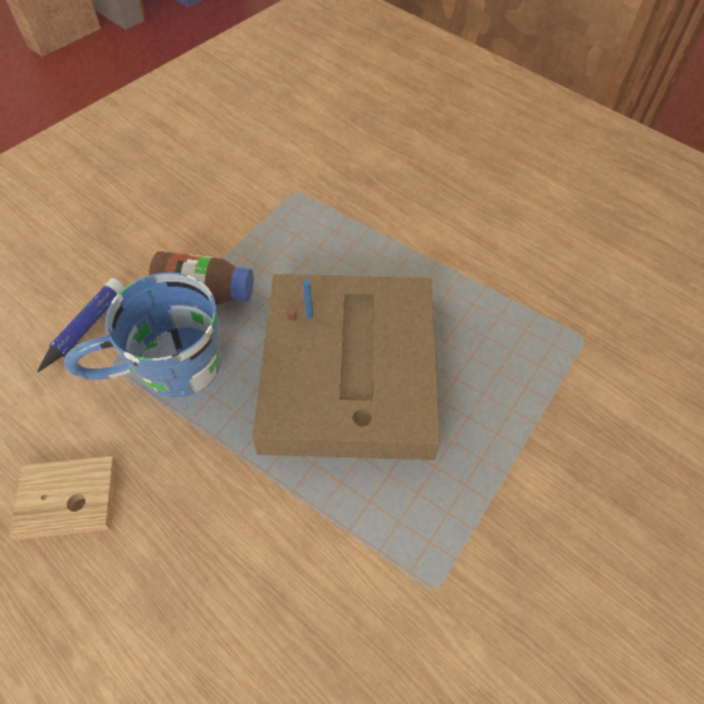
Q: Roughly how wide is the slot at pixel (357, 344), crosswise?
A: 1in
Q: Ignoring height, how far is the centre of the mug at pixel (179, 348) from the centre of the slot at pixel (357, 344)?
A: 6in
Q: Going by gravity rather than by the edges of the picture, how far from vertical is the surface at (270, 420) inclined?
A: 90 deg
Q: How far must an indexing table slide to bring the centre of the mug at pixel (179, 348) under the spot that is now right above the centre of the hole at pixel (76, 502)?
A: 6in
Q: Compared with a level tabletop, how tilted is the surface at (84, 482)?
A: 0 deg
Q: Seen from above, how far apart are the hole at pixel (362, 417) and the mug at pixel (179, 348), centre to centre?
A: 7in
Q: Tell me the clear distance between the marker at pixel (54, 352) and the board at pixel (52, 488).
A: 3in
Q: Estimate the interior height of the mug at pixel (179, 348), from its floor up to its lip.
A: 3in
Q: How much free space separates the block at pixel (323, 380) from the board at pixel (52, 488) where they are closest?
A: 4in
